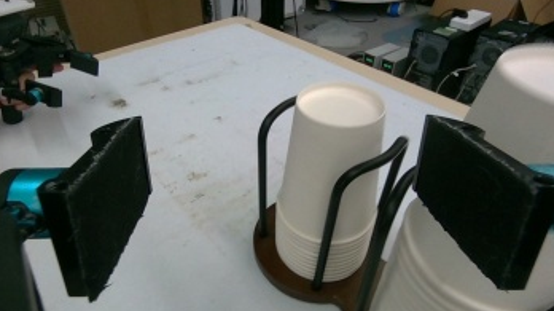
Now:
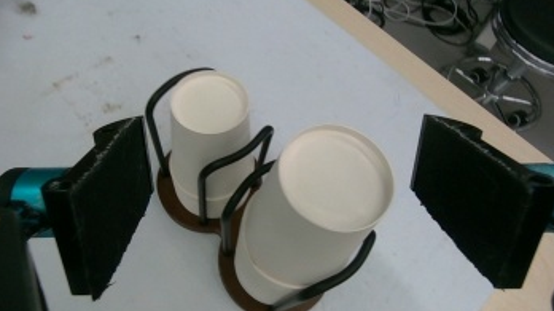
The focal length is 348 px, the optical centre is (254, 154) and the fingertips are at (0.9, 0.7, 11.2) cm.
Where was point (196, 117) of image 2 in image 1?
[325, 115]
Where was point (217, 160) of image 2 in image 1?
[352, 168]
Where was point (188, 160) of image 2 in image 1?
[315, 177]
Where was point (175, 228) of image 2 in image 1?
[279, 299]
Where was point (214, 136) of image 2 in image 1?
[353, 131]
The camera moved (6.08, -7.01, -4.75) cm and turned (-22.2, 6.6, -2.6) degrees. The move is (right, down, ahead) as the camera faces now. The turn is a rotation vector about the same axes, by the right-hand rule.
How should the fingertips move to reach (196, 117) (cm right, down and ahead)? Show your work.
Same point in image 1: (325, 115)
Lens distortion: small
With the camera's turn undone = (325, 115) rotated by (22.2, -6.6, 2.6) degrees = (295, -31)
Disparity in y = -31 − 117 = -148 px
Pixels from centre = -31 − 154 = -185 px
Depth = (focal length × move down − pixels from centre × move ahead) / disparity = (348 × (-7.01) − (-185) × (-4.75)) / (-148) = (-2439.48 − 878.75) / (-148) = -3318.23 / (-148) = 22.4 cm
Right of the camera = (x − centre x) × depth / focal length = (196 − 254) × 22.4 / 348 = -3.7 cm
Down from the camera = (y − centre y) × depth / focal length = (117 − 154) × 22.4 / 348 = -2.4 cm
Offset = (right, down, depth) − fingertips = (-3.7, -2.4, 22.4) − (0.9, 0.7, 11.2) = (-4.6, -3.1, 11.2) cm
Would closing now pinch that exact spot? no
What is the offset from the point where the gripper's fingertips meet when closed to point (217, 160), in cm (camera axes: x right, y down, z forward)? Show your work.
Same point in image 1: (352, 168)
Lens distortion: small
With the camera's turn undone = (352, 168) rotated by (22.2, -6.6, 2.6) degrees = (316, 33)
Disparity in y = 33 − 160 = -127 px
Pixels from centre = 33 − 154 = -121 px
Depth = (focal length × move down − pixels from centre × move ahead) / disparity = (348 × (-7.01) − (-121) × (-4.75)) / (-127) = (-2439.48 − 574.75) / (-127) = -3014.23 / (-127) = 23.7 cm
Right of the camera = (x − centre x) × depth / focal length = (217 − 254) × 23.7 / 348 = -2.5 cm
Down from the camera = (y − centre y) × depth / focal length = (160 − 154) × 23.7 / 348 = 0.4 cm
Offset = (right, down, depth) − fingertips = (-2.5, 0.4, 23.7) − (0.9, 0.7, 11.2) = (-3.4, -0.3, 12.5) cm
Would closing now pinch that exact spot? no
